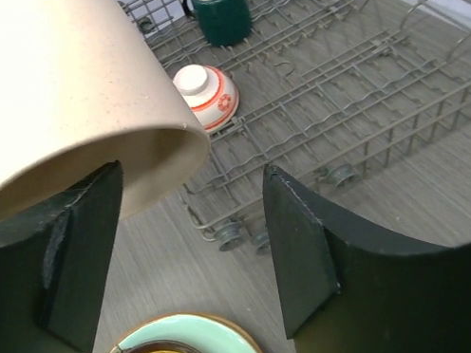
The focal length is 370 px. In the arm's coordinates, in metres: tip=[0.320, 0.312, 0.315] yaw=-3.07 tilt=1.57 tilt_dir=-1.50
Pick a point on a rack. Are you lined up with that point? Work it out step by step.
Rack: pixel (352, 77)
Where the gripper would land if lowered straight down: (190, 174)
Error right in the image ≈ 0.148 m
Error up in the image ≈ 0.304 m
Image right, in the arm's axes = (cos(yaw), sin(yaw)) = (cos(-3.07), sin(-3.07)) = (-0.997, -0.072)
Image up, in the arm's axes = (-sin(yaw), cos(yaw)) = (0.072, -0.997)
Move = error right * image right + error up * image up = 0.148 * (-0.997, -0.072) + 0.304 * (0.072, -0.997) = (-0.126, -0.314) m
Target = tip + move = (0.320, 0.312) + (-0.126, -0.314) = (0.194, -0.002) m
Distance to move = sqrt((-0.126)^2 + (-0.314)^2) = 0.338 m
Lined up (within 0.02 m)? 0.338 >= 0.02, so no
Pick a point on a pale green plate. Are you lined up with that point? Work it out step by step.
Pale green plate: pixel (209, 336)
Where the gripper would land if lowered straight down: (190, 174)
Error right in the image ≈ -0.061 m (measured parallel to the ground, though from here the point appears right of the landing spot)
Error up in the image ≈ -0.008 m
Image right, in the arm's axes = (cos(yaw), sin(yaw)) = (cos(-3.07), sin(-3.07)) = (-0.997, -0.072)
Image up, in the arm's axes = (-sin(yaw), cos(yaw)) = (0.072, -0.997)
Move = error right * image right + error up * image up = -0.061 * (-0.997, -0.072) + (-0.008) * (0.072, -0.997) = (0.060, 0.012) m
Target = tip + move = (0.320, 0.312) + (0.060, 0.012) = (0.380, 0.324) m
Distance to move = sqrt(0.060^2 + 0.012^2) = 0.061 m
Lined up (within 0.02 m)? 0.061 >= 0.02, so no
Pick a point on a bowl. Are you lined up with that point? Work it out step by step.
Bowl: pixel (207, 89)
Where the gripper would land if lowered straight down: (190, 174)
Error right in the image ≈ -0.049 m (measured parallel to the ground, though from here the point appears right of the landing spot)
Error up in the image ≈ 0.288 m
Image right, in the arm's axes = (cos(yaw), sin(yaw)) = (cos(-3.07), sin(-3.07)) = (-0.997, -0.072)
Image up, in the arm's axes = (-sin(yaw), cos(yaw)) = (0.072, -0.997)
Move = error right * image right + error up * image up = -0.049 * (-0.997, -0.072) + 0.288 * (0.072, -0.997) = (0.070, -0.284) m
Target = tip + move = (0.320, 0.312) + (0.070, -0.284) = (0.390, 0.028) m
Distance to move = sqrt(0.070^2 + (-0.284)^2) = 0.292 m
Lined up (within 0.02 m)? 0.292 >= 0.02, so no
